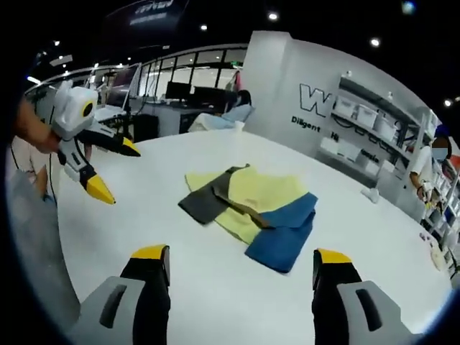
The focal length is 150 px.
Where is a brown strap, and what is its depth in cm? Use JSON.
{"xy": [238, 208], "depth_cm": 33.4}
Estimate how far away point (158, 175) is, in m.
0.39
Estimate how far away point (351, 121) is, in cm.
143.7
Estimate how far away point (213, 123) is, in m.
1.95
